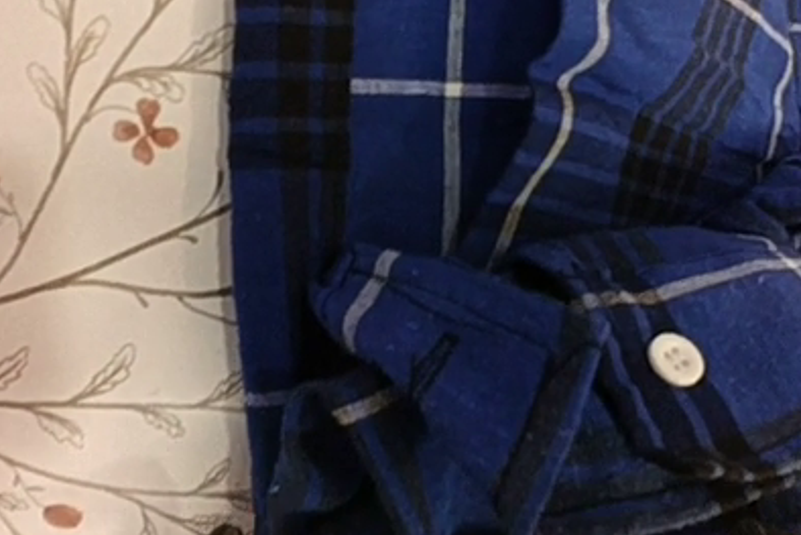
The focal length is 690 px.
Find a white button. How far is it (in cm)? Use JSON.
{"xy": [673, 357], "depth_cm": 13.6}
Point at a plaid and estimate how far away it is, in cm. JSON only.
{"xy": [543, 116], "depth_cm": 14.7}
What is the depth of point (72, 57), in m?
0.110
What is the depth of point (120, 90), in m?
0.116
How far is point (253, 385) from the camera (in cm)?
12.7
